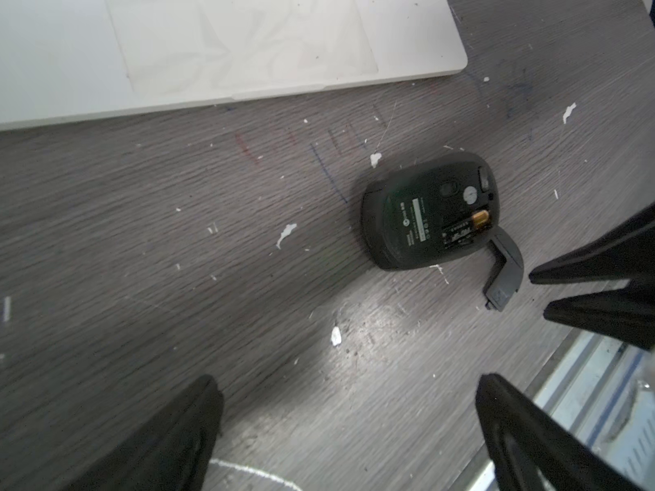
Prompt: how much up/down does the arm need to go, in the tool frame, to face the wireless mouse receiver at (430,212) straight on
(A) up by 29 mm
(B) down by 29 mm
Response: A

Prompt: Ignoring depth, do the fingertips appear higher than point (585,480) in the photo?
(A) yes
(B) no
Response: A

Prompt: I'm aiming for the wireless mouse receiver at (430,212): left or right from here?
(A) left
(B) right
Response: B

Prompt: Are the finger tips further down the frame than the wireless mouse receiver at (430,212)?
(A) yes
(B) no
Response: A

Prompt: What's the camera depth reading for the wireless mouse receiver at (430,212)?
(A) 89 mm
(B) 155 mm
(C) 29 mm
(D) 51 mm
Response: B

